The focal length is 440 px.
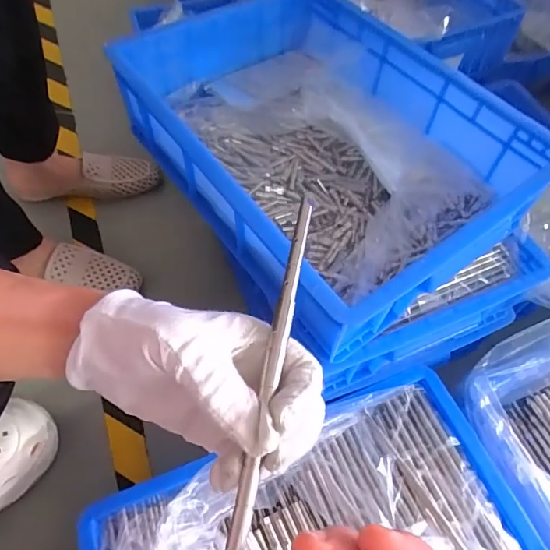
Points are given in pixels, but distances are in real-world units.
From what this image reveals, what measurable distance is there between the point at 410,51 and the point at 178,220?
1.550 feet

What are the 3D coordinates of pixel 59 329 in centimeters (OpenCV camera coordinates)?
(-11.0, 2.8, 23.1)

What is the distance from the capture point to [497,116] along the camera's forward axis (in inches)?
17.46

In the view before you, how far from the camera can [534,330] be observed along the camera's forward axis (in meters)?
0.537

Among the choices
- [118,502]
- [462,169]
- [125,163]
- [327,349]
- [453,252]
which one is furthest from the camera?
[125,163]

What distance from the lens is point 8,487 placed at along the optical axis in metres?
0.505

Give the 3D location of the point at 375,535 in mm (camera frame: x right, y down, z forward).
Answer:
(35, 89, 150)

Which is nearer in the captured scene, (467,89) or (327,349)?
(327,349)

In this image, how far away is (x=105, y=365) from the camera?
0.214 meters

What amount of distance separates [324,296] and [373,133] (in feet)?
0.820

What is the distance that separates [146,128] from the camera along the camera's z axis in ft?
1.633

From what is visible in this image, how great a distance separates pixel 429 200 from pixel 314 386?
12.56 inches

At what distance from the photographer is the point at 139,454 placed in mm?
581

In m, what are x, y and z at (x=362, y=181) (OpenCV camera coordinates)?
(0.099, -0.106, 0.496)

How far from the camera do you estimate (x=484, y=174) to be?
0.484 m

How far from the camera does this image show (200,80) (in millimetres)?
552

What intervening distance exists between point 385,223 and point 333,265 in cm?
7.3

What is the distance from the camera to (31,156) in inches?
26.12

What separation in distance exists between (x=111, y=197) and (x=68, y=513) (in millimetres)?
481

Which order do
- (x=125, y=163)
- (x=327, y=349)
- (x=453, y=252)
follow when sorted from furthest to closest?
(x=125, y=163) → (x=327, y=349) → (x=453, y=252)

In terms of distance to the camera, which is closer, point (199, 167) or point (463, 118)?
point (199, 167)

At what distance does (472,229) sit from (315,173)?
7.85 inches

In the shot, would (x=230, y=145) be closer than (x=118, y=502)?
No
